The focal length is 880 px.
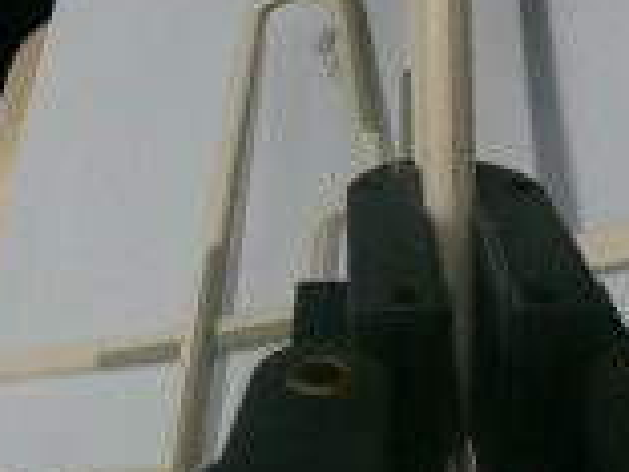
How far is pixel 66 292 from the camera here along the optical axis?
430 mm

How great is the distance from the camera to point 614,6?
26.4 centimetres

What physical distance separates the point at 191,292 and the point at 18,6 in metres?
1.155

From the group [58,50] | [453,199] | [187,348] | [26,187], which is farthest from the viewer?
[58,50]

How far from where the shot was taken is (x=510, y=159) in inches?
10.60

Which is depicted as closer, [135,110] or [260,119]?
[260,119]

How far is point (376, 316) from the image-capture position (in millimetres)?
80

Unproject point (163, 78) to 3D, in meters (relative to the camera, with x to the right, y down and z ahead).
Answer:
(-0.077, -0.081, 0.451)

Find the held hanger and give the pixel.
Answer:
(441, 34)

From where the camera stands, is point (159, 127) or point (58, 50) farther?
point (58, 50)

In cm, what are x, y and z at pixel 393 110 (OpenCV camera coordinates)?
(2.9, -4.6, 31.8)

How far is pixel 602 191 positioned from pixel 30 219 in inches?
13.56

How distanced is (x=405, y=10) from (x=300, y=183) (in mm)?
79

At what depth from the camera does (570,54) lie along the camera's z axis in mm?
268

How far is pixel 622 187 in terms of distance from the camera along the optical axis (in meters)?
0.237

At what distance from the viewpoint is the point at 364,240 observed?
92mm

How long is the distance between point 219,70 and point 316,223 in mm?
131

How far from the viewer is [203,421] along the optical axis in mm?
323
